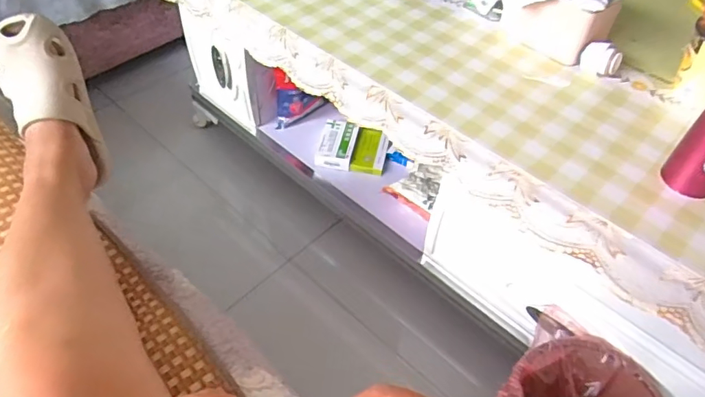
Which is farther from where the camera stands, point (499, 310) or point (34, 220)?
point (499, 310)

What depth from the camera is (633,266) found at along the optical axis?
637 mm

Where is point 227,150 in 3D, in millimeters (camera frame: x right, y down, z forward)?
(-383, -149, 1527)

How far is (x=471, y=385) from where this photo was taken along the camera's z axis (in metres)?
1.126

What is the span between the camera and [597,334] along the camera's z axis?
806mm

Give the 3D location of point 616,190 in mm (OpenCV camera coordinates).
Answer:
(346, -10, 654)

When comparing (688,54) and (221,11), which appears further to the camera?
(221,11)

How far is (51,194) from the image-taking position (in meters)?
0.622

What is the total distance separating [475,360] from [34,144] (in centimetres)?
93.8

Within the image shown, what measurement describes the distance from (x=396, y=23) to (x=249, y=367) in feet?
2.157

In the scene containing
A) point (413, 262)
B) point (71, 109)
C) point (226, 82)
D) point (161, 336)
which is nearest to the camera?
point (161, 336)

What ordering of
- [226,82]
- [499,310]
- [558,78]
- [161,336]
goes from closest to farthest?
[161,336]
[558,78]
[499,310]
[226,82]

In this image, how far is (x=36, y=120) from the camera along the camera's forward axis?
0.678 metres

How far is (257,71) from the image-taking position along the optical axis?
1.142 m

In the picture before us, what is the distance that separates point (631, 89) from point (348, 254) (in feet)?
2.344

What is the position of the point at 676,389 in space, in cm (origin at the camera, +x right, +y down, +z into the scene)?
(48.9, 28.8, 75.1)

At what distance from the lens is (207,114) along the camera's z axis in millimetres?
1384

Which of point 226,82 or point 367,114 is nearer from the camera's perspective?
point 367,114

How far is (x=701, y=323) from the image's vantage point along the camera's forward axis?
606mm

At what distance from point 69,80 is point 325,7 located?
46.6 centimetres

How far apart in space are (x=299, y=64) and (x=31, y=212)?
50.6 cm

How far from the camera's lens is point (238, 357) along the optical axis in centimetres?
56.3

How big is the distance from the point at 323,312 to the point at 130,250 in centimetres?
68.1
